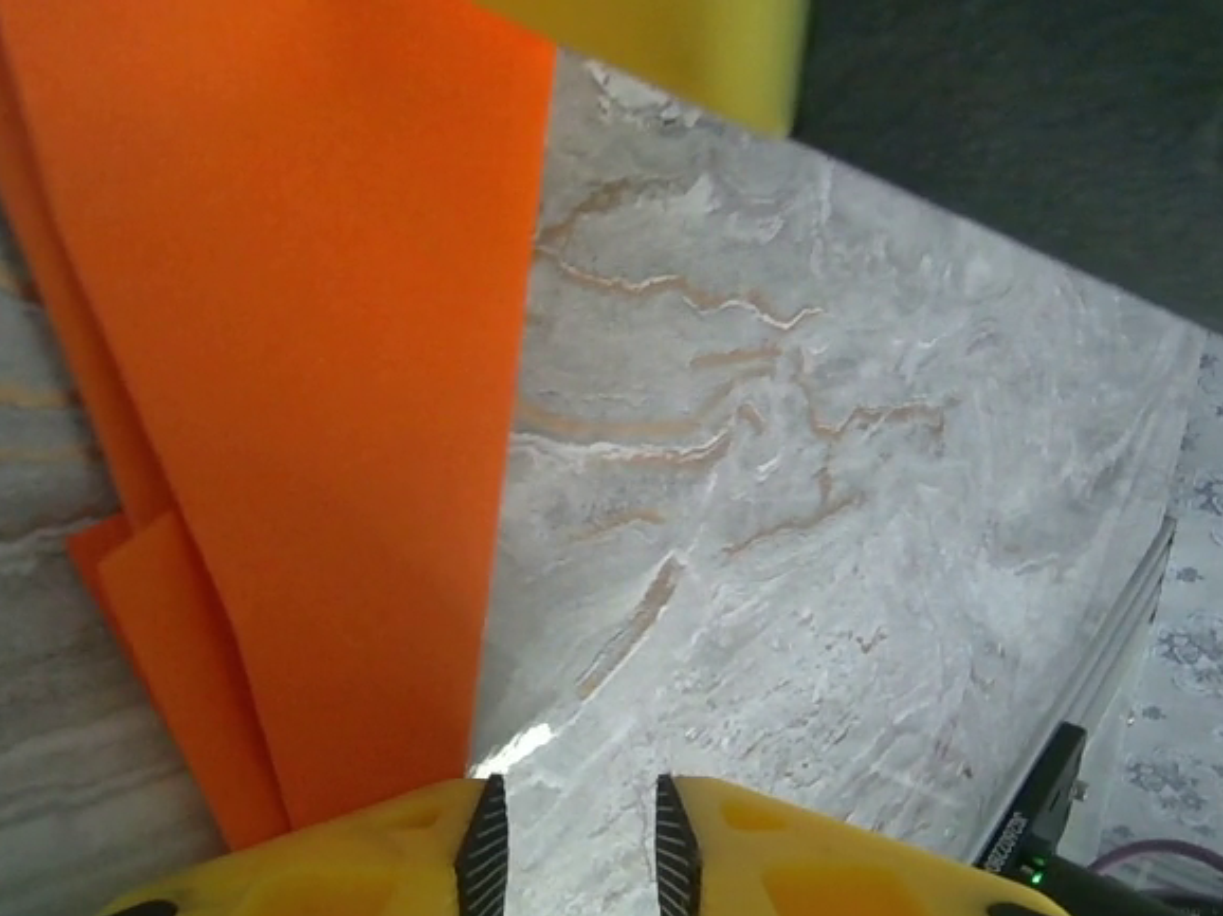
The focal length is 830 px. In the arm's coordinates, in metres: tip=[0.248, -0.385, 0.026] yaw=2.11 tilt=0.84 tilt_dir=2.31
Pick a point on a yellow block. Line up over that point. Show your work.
Yellow block: pixel (728, 53)
Where the gripper would land: (503, 776)
Gap right in the image ≈ -0.018 m, ignoring height (the point only appears right of the landing spot because of the viewpoint)
Gap up in the image ≈ 0.070 m
Image right, in the arm's axes = (cos(yaw), sin(yaw)) = (cos(2.11), sin(2.11)) = (-0.513, 0.858)
Image up, in the arm's axes = (-sin(yaw), cos(yaw)) = (-0.858, -0.513)
Move = gap right × image right + gap up × image up = -0.018 × (-0.513, 0.858) + 0.070 × (-0.858, -0.513) = (-0.051, -0.051) m
Target = tip + move = (0.248, -0.385) + (-0.051, -0.051) = (0.197, -0.436) m
Length of the move = √((-0.051)² + (-0.051)²) = 0.072 m
Already lined up (within 0.02 m)? 0.072 ≥ 0.02, so no
